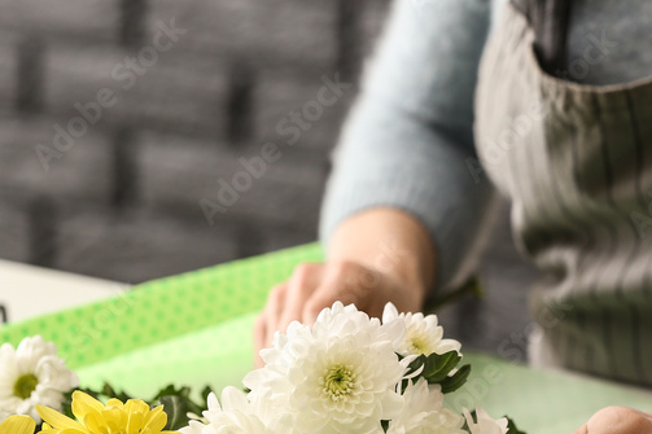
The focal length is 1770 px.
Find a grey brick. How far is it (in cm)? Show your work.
Position in the image: (139, 87)
Edge pixels: (46, 73), (226, 100)
Size in the image = sqrt((226 - 46)**2 + (100 - 73)**2) = 182 px
Physical size ~ 20.0 cm
Depth = focal length * physical size / size in the image = 1770 * 20.0 / 182 = 194.5 cm
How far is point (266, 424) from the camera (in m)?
0.736
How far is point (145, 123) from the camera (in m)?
1.965
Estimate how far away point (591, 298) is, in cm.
121.0
